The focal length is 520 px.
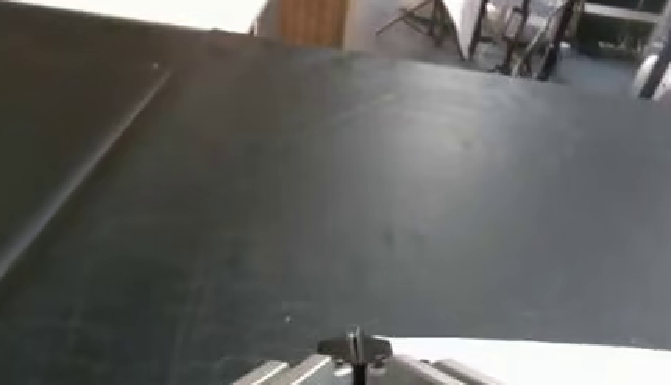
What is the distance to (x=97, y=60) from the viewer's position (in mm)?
445

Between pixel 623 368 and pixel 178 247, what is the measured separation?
0.749 feet

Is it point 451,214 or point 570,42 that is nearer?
point 451,214

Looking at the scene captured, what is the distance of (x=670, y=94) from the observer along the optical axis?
2.574 meters

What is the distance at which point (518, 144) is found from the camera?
415 millimetres

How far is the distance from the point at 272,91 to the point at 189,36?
0.452ft

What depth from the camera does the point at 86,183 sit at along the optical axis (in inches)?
11.94

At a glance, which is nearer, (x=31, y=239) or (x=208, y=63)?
(x=31, y=239)

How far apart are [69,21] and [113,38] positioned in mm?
62

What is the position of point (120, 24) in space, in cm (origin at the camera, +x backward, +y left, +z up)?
(-52.0, 21.5, 16.8)

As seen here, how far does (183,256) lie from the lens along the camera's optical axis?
0.863 ft

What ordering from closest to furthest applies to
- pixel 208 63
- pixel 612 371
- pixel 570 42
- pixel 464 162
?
pixel 612 371
pixel 464 162
pixel 208 63
pixel 570 42

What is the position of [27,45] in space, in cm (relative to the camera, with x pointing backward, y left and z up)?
(-45.0, 26.8, 12.7)

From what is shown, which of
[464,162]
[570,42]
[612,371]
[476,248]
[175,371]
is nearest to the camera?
[175,371]

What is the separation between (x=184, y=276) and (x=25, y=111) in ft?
0.675

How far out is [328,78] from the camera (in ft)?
1.547

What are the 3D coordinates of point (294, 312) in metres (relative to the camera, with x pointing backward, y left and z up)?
(-0.242, 0.020, -0.057)

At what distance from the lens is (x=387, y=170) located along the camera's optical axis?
1.169 feet

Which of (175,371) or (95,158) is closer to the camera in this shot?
(175,371)

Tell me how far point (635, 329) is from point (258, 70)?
355 millimetres

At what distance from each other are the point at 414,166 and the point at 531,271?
0.115 metres

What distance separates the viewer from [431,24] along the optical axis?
137.27 inches

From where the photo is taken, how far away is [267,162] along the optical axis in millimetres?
347
